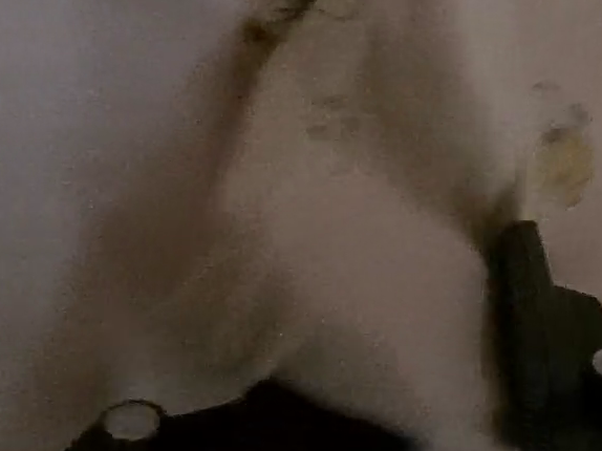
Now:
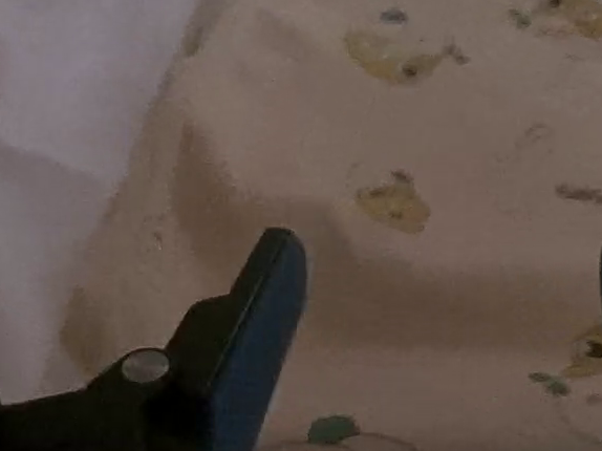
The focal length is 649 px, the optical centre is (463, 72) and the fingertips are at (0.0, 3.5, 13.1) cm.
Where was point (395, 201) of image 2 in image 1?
[568, 154]
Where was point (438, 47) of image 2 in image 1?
out of view
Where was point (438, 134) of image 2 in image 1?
out of view
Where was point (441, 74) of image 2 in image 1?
out of view
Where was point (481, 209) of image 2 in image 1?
out of view
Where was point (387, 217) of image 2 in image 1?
[556, 175]
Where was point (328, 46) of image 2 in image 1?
out of view
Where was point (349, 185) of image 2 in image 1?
[530, 107]
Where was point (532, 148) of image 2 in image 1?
out of view
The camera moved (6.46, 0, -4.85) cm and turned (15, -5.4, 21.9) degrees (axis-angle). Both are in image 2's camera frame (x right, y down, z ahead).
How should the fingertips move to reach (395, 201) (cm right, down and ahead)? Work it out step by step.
In image 1: (568, 154)
Lens distortion: small
Without the rotation = (568, 154) rotated by (-15, 5.4, -21.9) degrees = (699, 273)
Parallax in x = 699 - 395 = 304 px
Pixels from centre = 699 - 463 = 236 px
Depth = (focal length * move right - pixels from centre * move ahead) / parallax = (649 * 6.46 - 236 * (-4.85)) / 304 = (4192.54 - (-1144.6)) / 304 = 5337.14 / 304 = 17.6 cm
Right of the camera = (x - centre x) * depth / focal length = (395 - 463) * 17.6 / 649 = -1.8 cm
Down from the camera = (y - centre y) * depth / focal length = (201 - 72) * 17.6 / 649 = 3.5 cm
From the fingertips = (right, down, depth) - fingertips = (-1.8, 3.5, 17.6) - (0.0, 3.5, 13.1) = (-1.8, 0.0, 4.5) cm
Would closing now pinch that exact spot? no
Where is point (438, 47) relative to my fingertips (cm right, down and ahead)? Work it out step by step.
In image 1: out of view, so can't triangulate
Depth ~ 23.4 cm
Right of the camera = (x - centre x) * depth / focal length = (438 - 463) * 23.4 / 649 = -0.9 cm
Down from the camera = (y - centre y) * depth / focal length = (47 - 72) * 23.4 / 649 = -0.9 cm
From the fingertips = (right, down, depth) - fingertips = (-0.9, -0.9, 23.4) - (0.0, 3.5, 13.1) = (-0.9, -4.4, 10.3) cm
Would closing now pinch that exact spot? no
